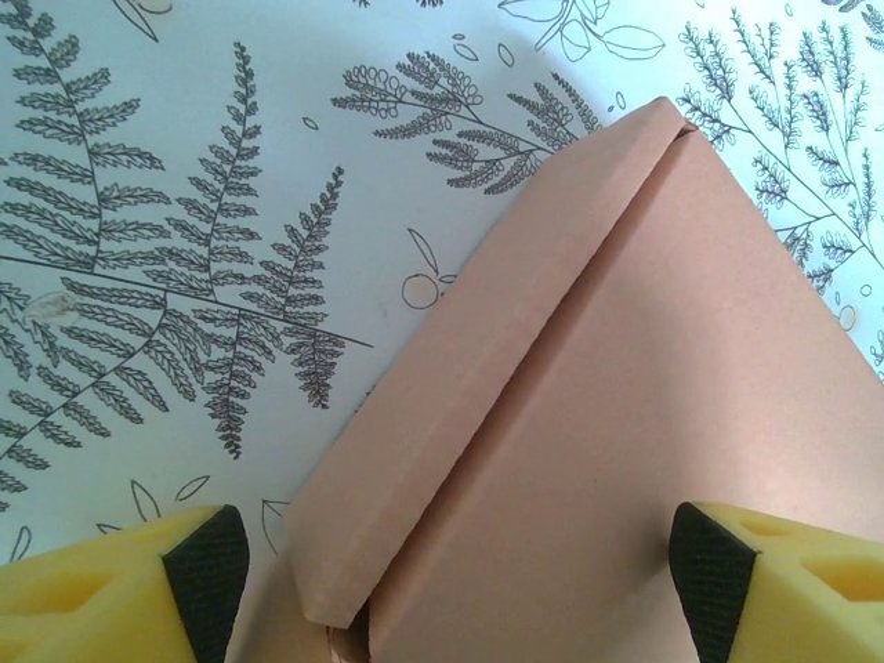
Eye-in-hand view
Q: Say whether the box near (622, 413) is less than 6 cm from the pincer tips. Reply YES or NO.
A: YES
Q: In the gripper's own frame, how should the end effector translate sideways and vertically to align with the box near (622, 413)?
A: right: 2.8 cm, then up: 2.0 cm
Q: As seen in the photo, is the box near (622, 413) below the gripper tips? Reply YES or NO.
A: NO
